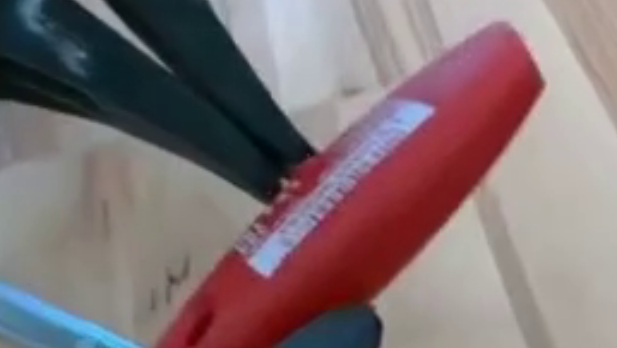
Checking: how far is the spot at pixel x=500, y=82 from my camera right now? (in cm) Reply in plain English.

The range from the camera to the spot at pixel x=500, y=82 is 11.4 centimeters.

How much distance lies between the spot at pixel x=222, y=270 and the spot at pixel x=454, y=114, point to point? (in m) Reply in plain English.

The Euclidean distance from the spot at pixel x=222, y=270 to the spot at pixel x=454, y=114 measures 0.041 meters.

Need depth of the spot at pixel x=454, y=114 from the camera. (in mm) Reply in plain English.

In camera coordinates, the spot at pixel x=454, y=114 has a depth of 112 millimeters.

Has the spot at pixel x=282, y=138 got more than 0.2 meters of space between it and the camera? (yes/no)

No

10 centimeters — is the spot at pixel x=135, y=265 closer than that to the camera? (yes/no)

No

